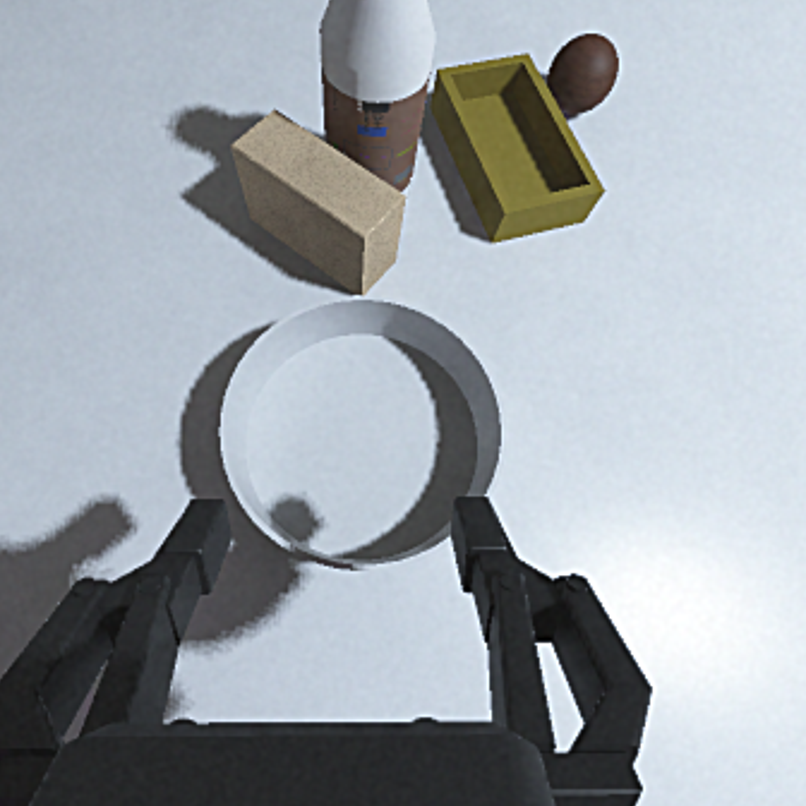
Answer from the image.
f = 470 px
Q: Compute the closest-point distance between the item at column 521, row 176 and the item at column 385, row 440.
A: 0.078 metres.
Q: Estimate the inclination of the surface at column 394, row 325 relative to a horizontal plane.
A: 85 degrees.
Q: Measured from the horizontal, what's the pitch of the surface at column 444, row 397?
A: 1 degree.
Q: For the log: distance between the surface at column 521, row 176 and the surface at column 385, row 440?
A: 0.179 metres.
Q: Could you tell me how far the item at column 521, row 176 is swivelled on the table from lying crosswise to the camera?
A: 72 degrees.
